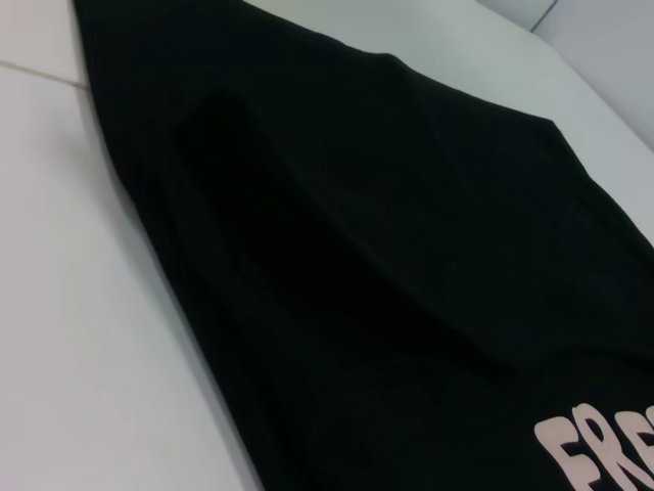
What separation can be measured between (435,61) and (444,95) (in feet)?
0.426

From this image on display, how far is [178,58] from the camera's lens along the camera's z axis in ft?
1.127

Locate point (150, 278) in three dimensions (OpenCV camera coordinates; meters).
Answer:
(-0.064, 0.011, 0.234)

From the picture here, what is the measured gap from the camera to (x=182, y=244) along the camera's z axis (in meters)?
0.244

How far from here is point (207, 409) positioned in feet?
0.683

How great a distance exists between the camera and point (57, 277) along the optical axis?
0.213 m

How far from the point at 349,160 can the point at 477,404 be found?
165 mm

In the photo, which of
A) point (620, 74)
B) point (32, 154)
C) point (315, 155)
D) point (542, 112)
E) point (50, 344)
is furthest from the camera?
point (620, 74)

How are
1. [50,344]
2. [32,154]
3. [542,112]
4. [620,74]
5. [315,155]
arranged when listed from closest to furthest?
[50,344]
[32,154]
[315,155]
[542,112]
[620,74]

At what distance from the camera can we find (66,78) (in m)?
0.294

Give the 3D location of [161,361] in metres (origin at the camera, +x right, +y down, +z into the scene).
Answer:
(-0.053, 0.038, 0.211)

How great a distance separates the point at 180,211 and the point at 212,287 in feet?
0.135

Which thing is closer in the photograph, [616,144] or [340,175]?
[340,175]

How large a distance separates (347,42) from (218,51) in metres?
0.191

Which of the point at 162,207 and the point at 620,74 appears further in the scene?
the point at 620,74

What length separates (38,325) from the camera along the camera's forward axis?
0.197 meters

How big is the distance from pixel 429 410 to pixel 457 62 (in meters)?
0.514

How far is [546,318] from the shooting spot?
361mm

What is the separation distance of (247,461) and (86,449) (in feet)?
0.167

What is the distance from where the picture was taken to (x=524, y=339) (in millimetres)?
326

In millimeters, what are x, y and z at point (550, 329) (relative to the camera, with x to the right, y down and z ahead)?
(129, 45, 351)

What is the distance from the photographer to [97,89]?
296mm

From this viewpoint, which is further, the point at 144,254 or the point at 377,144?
the point at 377,144
